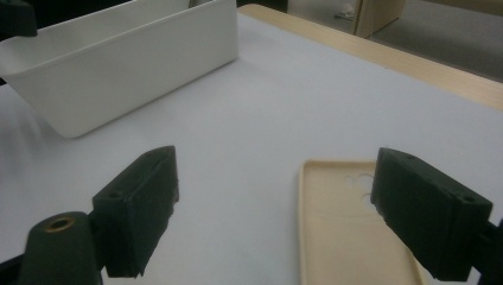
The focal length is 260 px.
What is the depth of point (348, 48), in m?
0.436
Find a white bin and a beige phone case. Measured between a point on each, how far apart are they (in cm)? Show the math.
White bin: pixel (106, 61), depth ~ 27.1 cm
Beige phone case: pixel (355, 253), depth ~ 19.0 cm
Difference across the image ~ 28.6 cm
Depth difference = 27.1 - 19.0 = 8.1 cm
Straight-line distance = sqrt(difference across the image**2 + depth difference**2) = sqrt(28.6**2 + 8.1**2) = 29.7 cm
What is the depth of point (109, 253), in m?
0.066
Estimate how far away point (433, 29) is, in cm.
179.6
